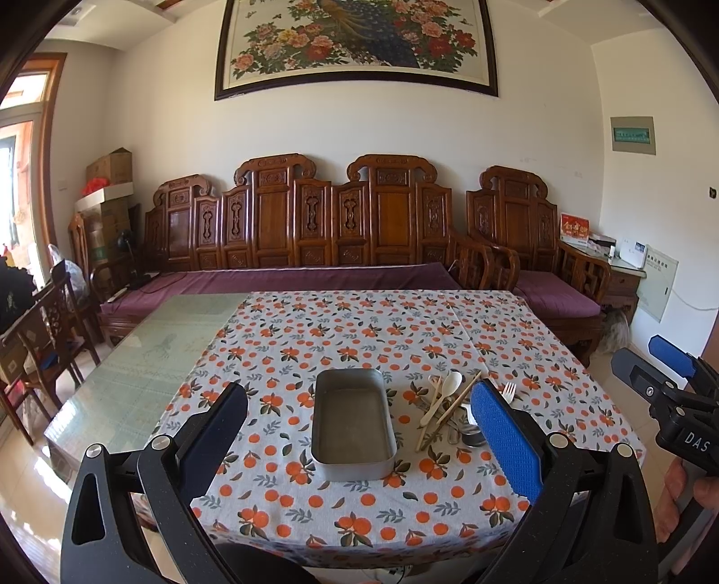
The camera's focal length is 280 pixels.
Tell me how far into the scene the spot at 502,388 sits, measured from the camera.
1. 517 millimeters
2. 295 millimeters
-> 1.
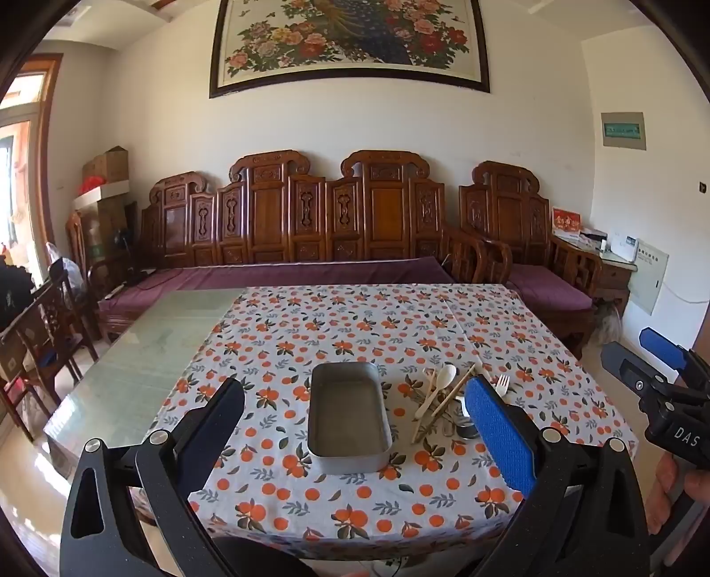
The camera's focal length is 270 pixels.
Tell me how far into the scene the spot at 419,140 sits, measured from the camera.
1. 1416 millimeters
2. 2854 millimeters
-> 1.
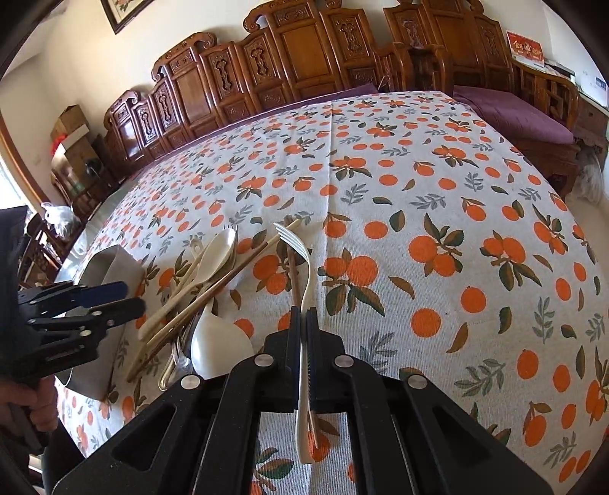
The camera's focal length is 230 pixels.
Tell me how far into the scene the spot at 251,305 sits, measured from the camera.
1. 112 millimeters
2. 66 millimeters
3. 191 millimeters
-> 3.
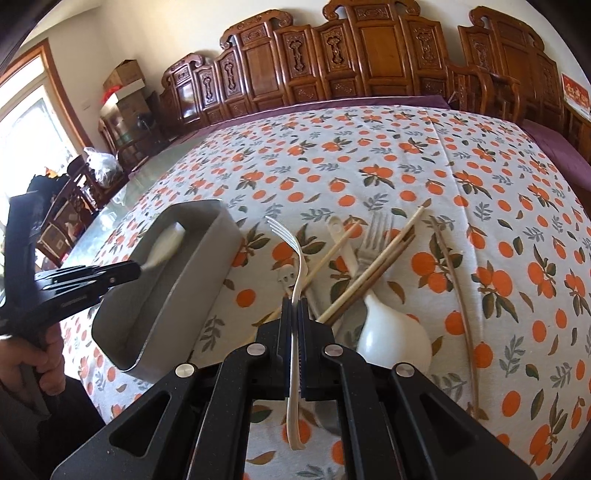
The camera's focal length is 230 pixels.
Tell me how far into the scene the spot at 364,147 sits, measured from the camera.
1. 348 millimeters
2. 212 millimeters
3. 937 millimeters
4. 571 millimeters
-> 1.
